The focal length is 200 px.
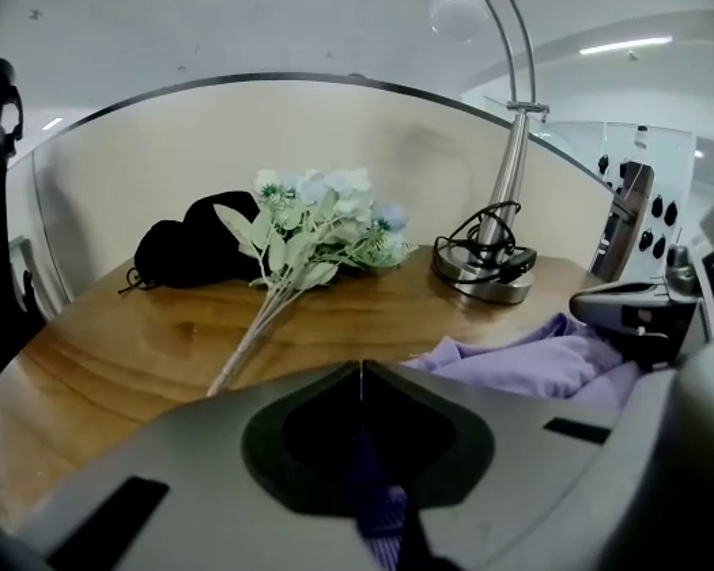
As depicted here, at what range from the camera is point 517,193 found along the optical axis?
0.21 metres

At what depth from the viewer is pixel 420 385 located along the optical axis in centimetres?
8.3

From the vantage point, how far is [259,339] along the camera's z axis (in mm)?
150

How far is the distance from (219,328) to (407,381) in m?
0.15

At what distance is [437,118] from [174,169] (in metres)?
0.45

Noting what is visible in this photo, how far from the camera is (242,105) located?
214 millimetres

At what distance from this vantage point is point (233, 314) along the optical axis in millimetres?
167

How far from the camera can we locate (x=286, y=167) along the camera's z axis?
10.78 inches

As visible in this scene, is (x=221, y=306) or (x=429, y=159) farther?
(x=429, y=159)

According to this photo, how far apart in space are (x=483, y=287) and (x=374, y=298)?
0.13m

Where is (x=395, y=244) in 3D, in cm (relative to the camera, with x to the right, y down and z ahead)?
(4.4, -4.7, 22.7)

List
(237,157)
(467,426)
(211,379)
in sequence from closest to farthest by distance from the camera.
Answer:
(467,426) < (211,379) < (237,157)

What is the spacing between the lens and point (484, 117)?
0.841 ft

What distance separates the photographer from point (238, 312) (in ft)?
0.56

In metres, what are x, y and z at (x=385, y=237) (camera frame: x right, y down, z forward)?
(0.032, -0.054, 0.223)

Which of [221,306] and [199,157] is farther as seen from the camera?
[199,157]

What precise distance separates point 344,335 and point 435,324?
87 millimetres

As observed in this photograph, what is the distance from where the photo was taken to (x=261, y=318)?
0.13 m

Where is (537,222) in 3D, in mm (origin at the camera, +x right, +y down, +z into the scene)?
(424, -137, 370)

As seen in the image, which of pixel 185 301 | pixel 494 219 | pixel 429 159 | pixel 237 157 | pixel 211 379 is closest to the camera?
pixel 211 379

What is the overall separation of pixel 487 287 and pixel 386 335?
14.4 cm

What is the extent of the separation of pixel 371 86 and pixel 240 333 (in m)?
0.37

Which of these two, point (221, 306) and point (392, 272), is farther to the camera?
point (392, 272)
